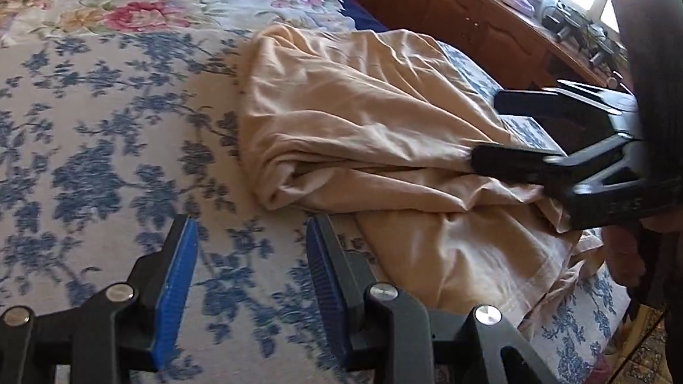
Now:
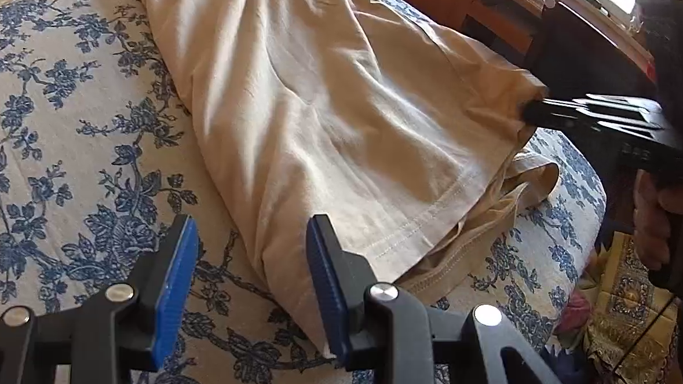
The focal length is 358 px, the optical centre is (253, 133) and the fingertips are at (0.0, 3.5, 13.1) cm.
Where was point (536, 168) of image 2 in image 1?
[592, 248]
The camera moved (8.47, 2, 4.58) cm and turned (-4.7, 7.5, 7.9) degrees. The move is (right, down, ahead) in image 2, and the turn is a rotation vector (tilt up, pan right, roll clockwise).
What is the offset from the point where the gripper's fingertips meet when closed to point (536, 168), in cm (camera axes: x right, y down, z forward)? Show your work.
Match in image 1: (592, 248)
Lens distortion: too large to triangulate
Depth by eye ≈ 19.6 cm
Right of the camera ≈ 20.2 cm
Down from the camera ≈ 2.5 cm
Offset = (right, down, depth) - fingertips = (20.2, 2.5, 19.6) - (0.0, 3.5, 13.1) = (20.2, -1.0, 6.5) cm
If I closed now, would that point be between the fingertips? no
